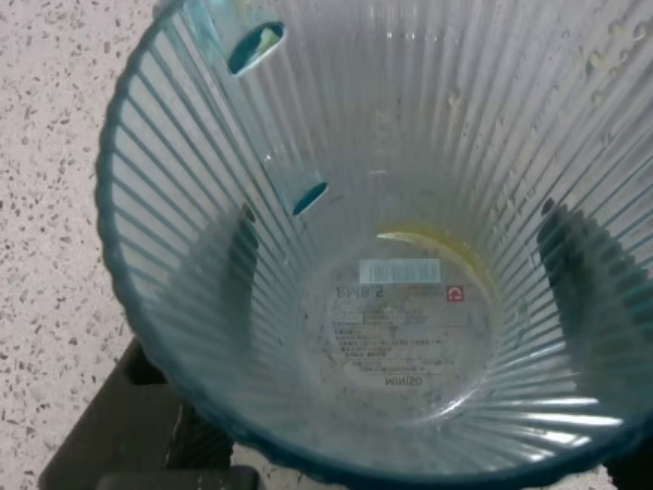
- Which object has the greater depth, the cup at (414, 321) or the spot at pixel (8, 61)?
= spot at pixel (8, 61)
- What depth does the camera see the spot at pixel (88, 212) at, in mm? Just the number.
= 206
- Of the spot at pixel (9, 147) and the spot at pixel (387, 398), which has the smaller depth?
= spot at pixel (387, 398)
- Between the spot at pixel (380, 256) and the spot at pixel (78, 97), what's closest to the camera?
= spot at pixel (380, 256)
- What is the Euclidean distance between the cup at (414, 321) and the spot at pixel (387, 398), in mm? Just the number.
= 25
